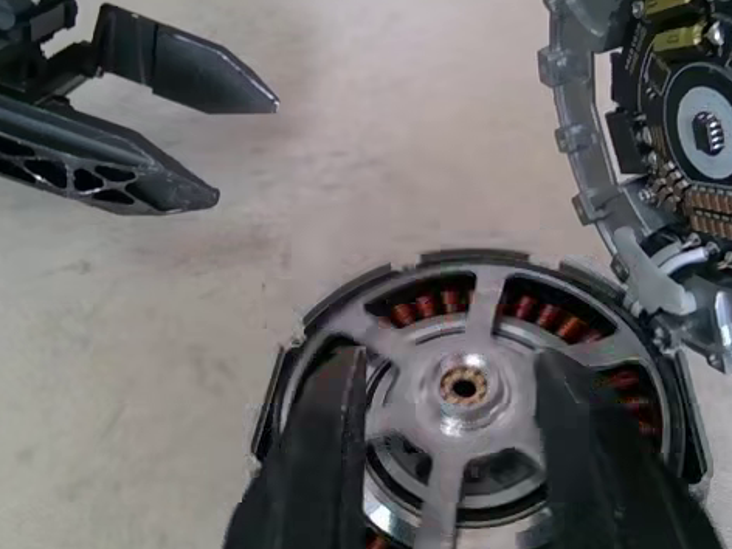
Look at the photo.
Operator: What's the depth to the shiny silver spoked rotor wheel at (x=459, y=425)?
Robot: 10.8 cm
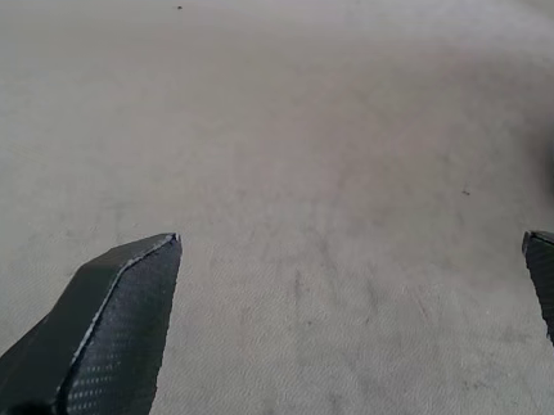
Operator: What's the depth to the spot at pixel (x=26, y=298)?
Robot: 11.4 cm
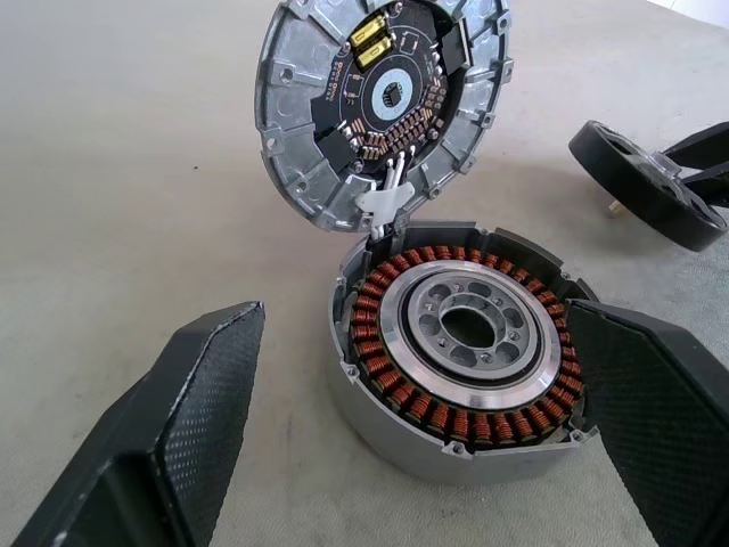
Operator: What's the depth to the spot at pixel (x=82, y=352)?
Robot: 12.8 cm
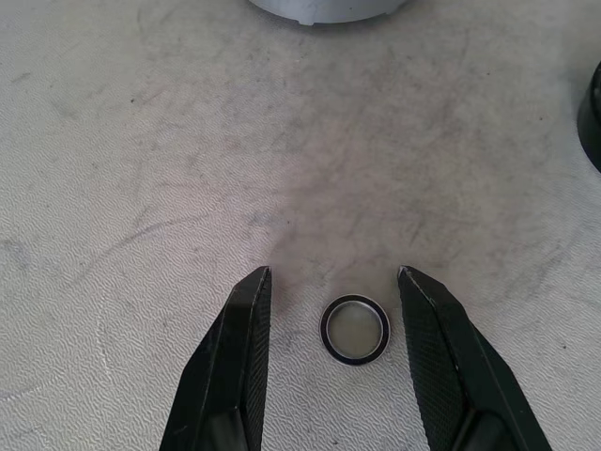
Operator: What's the depth to the spot at pixel (x=377, y=165)?
Robot: 12.5 cm
